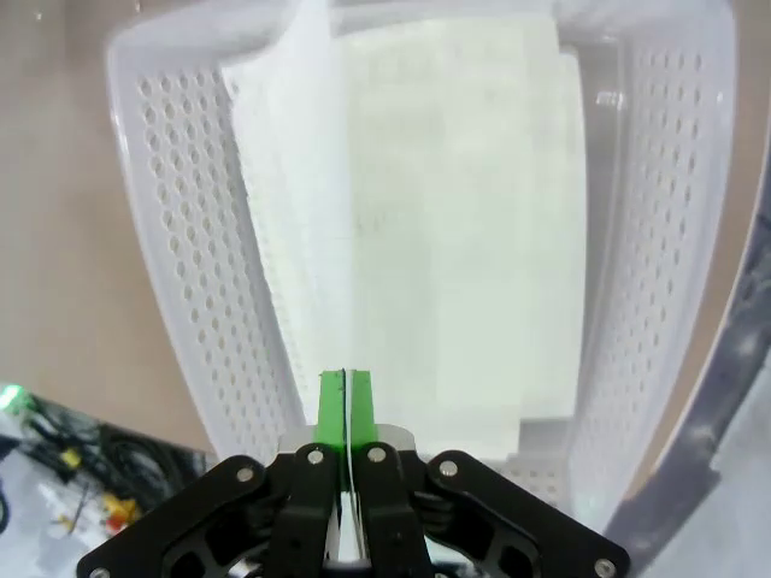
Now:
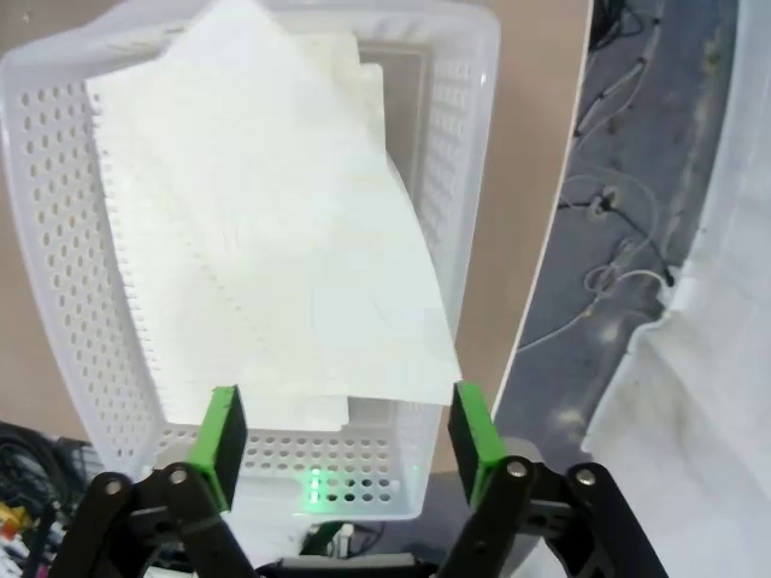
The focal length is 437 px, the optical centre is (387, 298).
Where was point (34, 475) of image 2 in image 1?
[149, 471]
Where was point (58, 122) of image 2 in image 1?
[188, 115]
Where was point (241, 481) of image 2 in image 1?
hidden
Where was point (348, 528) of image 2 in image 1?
hidden
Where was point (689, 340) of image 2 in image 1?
out of view
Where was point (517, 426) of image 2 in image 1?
hidden
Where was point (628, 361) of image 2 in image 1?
[762, 381]
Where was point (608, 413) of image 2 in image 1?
[739, 436]
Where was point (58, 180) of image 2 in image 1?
[188, 177]
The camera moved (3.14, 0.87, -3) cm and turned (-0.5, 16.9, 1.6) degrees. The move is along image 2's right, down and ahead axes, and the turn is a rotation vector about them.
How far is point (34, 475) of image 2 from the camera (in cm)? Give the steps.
Same point in image 1: (149, 471)
Lens distortion: too large to triangulate
Depth ≈ 55.9 cm
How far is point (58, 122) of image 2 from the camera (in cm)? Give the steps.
Same point in image 1: (188, 115)
Lens distortion: too large to triangulate
Depth ≈ 16.3 cm
